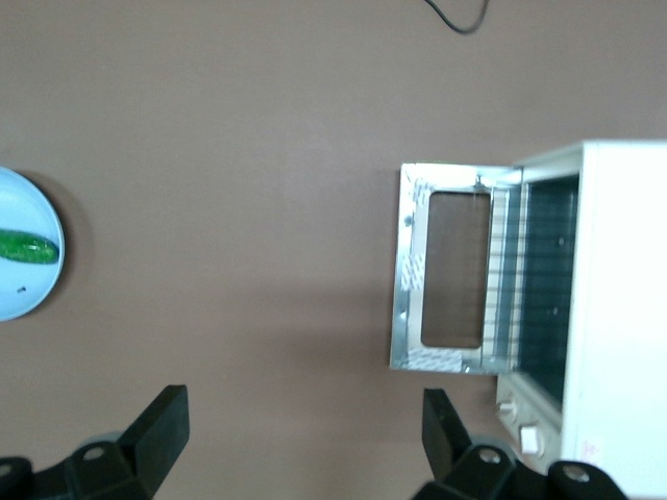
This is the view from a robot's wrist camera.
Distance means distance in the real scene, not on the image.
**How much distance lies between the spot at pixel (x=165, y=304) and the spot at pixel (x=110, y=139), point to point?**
25.9 centimetres

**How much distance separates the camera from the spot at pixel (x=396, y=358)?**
58.2 centimetres

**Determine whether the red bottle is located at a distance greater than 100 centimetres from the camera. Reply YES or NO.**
Red bottle not visible

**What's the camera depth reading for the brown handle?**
No brown handle visible

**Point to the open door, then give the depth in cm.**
(x=409, y=271), 57.0 centimetres

